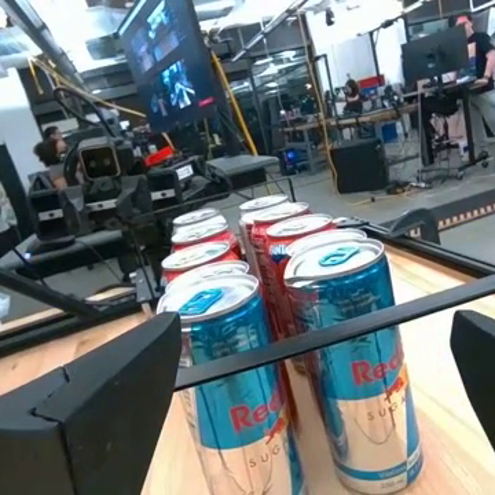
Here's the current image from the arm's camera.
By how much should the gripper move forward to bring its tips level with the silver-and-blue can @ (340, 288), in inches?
3.9 in.
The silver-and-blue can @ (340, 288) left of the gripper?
No.
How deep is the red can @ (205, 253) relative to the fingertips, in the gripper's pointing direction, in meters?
0.221 m.
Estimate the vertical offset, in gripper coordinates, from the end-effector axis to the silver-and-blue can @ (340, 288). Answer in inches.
1.4 in down.
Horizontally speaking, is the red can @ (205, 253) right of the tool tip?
No.
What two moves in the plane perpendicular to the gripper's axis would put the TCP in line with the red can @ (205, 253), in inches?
2.7 in left, then 2.6 in down.
